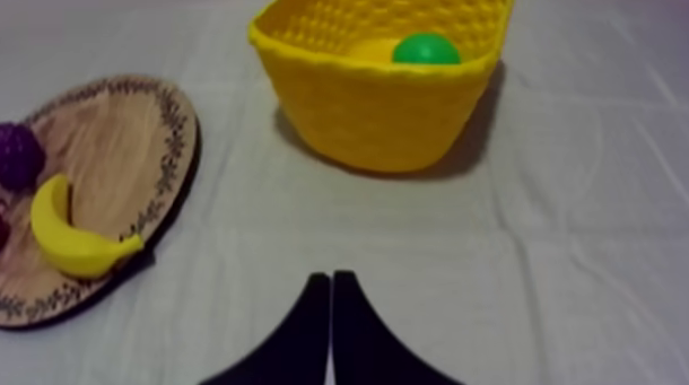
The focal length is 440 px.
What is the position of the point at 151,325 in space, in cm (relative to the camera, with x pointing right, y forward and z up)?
(-12.9, 26.4, -8.9)

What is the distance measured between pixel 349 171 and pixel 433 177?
65 mm

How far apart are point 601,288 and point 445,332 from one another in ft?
0.380

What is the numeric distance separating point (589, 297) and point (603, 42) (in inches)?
13.99

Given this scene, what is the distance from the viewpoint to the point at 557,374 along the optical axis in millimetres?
226

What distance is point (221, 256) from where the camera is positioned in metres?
0.298

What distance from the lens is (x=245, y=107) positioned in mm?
402

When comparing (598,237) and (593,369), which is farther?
(598,237)

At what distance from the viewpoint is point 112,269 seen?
0.277 m

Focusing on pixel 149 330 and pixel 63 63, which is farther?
pixel 63 63

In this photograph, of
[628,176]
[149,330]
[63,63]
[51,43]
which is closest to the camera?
[149,330]

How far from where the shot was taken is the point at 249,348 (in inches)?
9.98

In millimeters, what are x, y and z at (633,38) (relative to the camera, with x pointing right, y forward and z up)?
(374, 455, 198)

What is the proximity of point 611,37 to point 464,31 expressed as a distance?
0.741 ft

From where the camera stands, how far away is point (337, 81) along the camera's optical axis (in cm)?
26.6

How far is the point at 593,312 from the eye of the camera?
24.8cm

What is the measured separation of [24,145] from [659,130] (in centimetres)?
62.6

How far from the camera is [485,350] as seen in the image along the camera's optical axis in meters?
0.242

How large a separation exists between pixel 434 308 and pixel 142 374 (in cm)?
19.1

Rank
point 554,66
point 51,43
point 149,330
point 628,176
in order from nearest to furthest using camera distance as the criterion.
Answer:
1. point 149,330
2. point 628,176
3. point 554,66
4. point 51,43

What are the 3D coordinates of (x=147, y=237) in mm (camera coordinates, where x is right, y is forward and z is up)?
(-142, 294, -33)

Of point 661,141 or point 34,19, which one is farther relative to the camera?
point 34,19

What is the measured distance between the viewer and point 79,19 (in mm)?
579
